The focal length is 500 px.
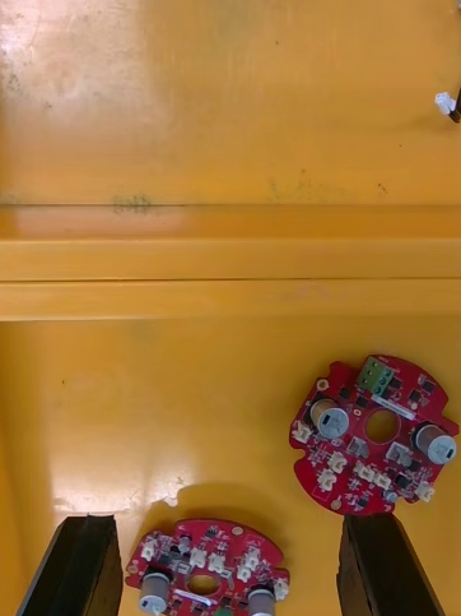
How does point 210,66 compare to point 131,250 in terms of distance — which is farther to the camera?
point 210,66

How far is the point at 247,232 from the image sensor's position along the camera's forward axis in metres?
0.190

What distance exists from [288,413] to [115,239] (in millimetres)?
145

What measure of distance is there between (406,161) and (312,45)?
0.227 feet

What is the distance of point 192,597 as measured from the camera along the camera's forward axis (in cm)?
30.2

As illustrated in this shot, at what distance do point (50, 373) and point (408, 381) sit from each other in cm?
18.8

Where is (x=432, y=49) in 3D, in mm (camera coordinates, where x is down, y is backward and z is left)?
(-117, -220, -91)

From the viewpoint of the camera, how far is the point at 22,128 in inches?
8.80

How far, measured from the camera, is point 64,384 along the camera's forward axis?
26.2 cm

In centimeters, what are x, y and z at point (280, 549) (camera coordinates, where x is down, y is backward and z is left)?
(14.3, -30.1, -3.0)

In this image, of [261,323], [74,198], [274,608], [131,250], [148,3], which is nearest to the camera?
[131,250]

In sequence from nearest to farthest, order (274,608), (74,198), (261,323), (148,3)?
(148,3)
(74,198)
(261,323)
(274,608)

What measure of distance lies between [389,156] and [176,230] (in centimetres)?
11.3

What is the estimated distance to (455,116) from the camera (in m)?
0.213

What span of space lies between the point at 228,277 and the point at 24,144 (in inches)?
4.74

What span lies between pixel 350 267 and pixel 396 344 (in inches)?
3.86

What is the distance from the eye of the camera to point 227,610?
305 mm

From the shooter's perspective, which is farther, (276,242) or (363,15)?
(363,15)

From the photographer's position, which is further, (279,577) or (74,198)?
(279,577)

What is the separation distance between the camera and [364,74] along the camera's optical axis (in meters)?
0.223

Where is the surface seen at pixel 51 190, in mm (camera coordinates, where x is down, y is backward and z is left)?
(-55, -233, 84)

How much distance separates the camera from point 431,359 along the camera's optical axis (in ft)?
0.880

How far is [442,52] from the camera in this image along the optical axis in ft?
0.725
